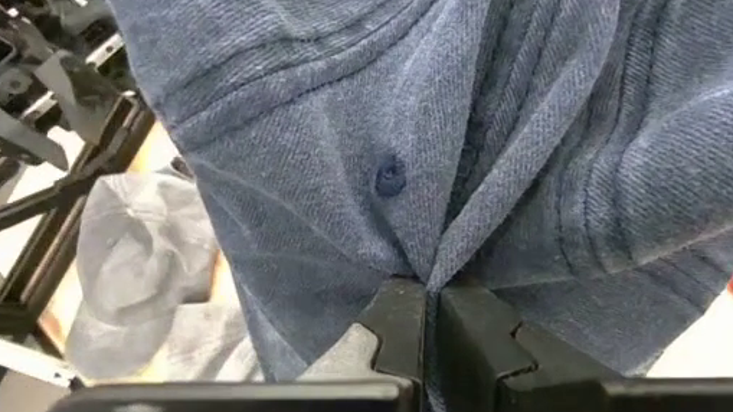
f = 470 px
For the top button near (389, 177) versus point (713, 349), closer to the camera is the top button near (389, 177).
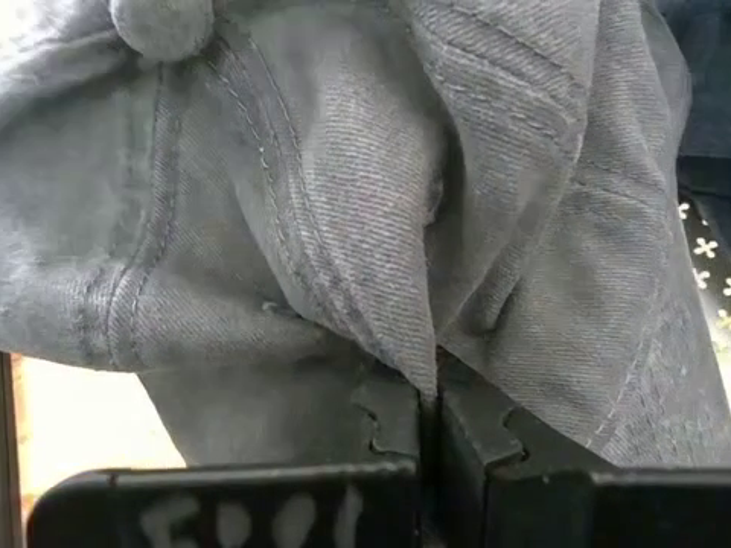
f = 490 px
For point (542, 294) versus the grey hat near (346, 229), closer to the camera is the grey hat near (346, 229).
